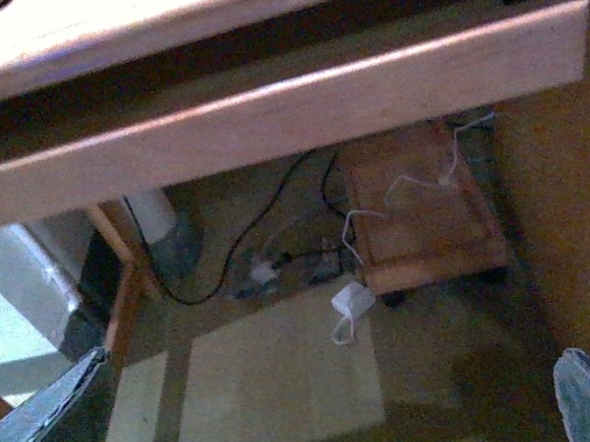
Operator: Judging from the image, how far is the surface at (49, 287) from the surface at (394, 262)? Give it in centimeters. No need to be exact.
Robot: 70
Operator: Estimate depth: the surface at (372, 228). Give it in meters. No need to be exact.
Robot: 1.19
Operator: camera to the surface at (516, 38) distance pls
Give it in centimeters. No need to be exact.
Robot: 29
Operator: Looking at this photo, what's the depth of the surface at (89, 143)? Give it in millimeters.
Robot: 331
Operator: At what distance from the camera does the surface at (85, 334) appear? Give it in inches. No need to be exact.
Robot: 46
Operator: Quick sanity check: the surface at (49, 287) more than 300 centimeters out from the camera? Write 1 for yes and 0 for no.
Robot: 0
